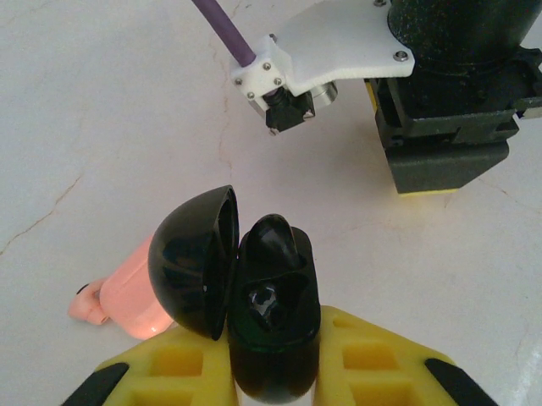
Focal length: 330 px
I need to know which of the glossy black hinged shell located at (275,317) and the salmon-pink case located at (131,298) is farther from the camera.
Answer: The salmon-pink case
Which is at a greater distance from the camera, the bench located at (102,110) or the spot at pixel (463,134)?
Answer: The bench located at (102,110)
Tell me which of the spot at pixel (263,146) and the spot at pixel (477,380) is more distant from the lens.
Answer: The spot at pixel (263,146)
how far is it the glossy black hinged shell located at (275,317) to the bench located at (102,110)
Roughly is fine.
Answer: 26 centimetres
